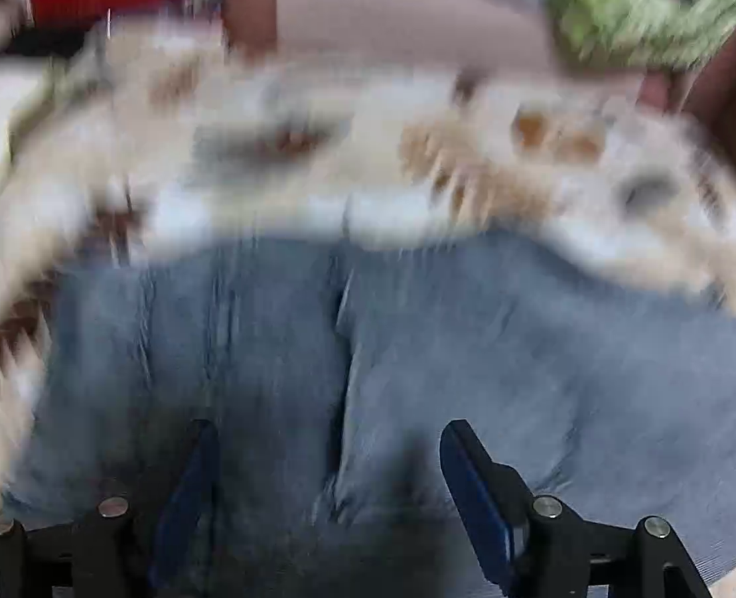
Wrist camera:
Input: Distance of the spot at (24, 272) from the lens in cm?
Output: roughly 18 centimeters
Input: what is distance of the leaf-print blanket at pixel (261, 184) to the camera
[cm]
Output: roughly 29 centimeters
Input: For the jeans at pixel (301, 396) and the spot at (7, 103), which is farther from the camera?
Output: the spot at (7, 103)
